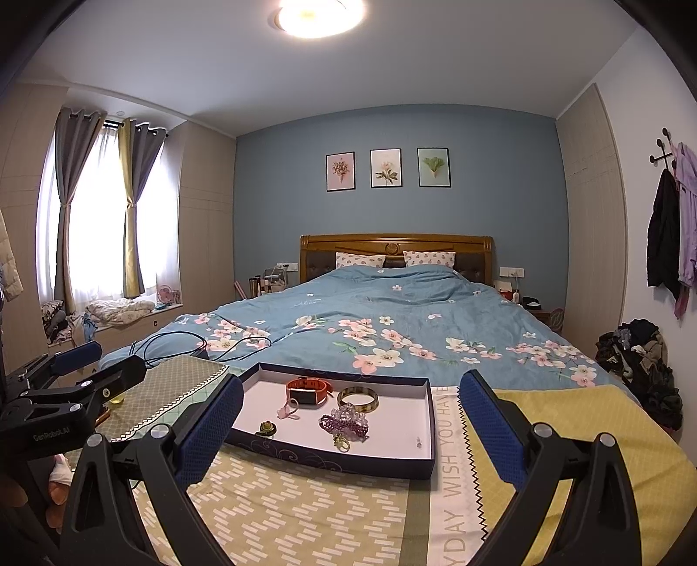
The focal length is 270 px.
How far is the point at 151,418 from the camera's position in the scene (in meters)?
0.294

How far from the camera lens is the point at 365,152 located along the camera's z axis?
232.8 centimetres

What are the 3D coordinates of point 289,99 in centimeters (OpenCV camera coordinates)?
(-57.8, -194.2, 198.2)

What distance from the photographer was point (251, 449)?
27.1 cm

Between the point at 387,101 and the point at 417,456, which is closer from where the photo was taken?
the point at 417,456

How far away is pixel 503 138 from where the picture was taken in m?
1.907

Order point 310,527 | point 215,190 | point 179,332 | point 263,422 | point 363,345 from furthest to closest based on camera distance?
point 215,190 > point 179,332 > point 363,345 > point 263,422 > point 310,527

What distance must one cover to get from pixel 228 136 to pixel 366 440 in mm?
3448

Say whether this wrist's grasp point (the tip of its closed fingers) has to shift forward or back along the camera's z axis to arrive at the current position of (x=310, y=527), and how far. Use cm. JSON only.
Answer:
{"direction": "forward", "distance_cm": 4.4}

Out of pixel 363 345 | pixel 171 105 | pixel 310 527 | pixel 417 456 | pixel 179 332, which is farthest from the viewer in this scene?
pixel 171 105

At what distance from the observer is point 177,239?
2.134 meters

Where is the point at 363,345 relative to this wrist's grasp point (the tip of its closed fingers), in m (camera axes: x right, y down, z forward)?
(0.036, 0.089, 0.626)

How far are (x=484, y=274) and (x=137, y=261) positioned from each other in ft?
10.616

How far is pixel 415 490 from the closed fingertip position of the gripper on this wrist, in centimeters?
19.0

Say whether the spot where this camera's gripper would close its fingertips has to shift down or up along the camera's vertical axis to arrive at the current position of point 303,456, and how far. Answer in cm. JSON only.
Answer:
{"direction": "down", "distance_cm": 13.1}

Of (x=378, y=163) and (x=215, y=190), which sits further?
(x=215, y=190)

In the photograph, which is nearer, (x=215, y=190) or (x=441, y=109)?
(x=441, y=109)

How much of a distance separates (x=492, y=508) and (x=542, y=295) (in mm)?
2587

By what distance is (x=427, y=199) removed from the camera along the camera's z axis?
2.260m

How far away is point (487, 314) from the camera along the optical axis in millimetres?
1210

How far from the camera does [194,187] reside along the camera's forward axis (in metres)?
2.225

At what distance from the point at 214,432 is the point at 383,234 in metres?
2.462

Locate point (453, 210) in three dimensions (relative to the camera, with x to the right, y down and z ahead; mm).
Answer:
(941, -826, 2211)

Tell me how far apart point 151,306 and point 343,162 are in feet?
7.515

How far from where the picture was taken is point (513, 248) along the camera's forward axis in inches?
82.96

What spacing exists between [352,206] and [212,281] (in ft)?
5.556

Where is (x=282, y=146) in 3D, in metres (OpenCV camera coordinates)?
(-0.758, -1.727, 2.552)
